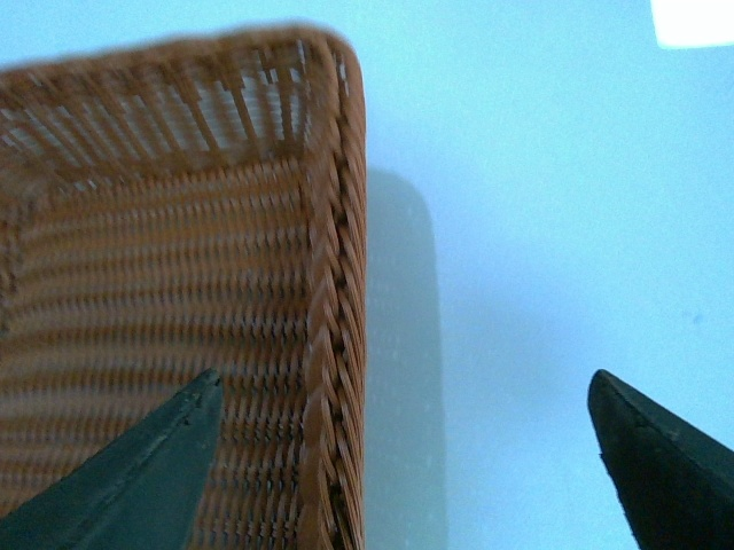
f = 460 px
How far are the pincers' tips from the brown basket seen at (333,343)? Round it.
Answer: Approximately 2 inches.
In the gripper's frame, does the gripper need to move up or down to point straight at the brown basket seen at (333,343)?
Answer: Down.
